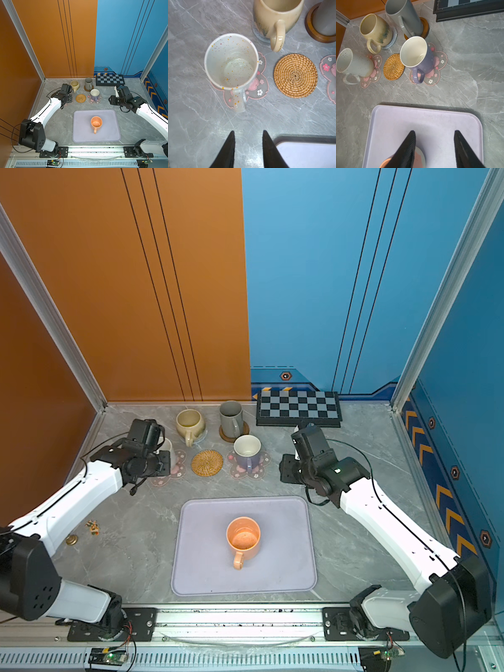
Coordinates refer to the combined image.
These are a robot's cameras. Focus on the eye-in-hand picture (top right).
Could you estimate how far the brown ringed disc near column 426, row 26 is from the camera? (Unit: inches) 14.2 in
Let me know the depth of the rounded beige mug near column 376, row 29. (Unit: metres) 0.361 m
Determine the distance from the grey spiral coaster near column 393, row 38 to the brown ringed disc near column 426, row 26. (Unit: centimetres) 15.9 cm
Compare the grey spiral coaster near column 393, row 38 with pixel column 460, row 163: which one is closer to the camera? pixel column 460, row 163
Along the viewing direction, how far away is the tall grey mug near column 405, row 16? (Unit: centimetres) 28.6 cm
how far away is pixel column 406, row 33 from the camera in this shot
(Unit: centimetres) 29.7 cm
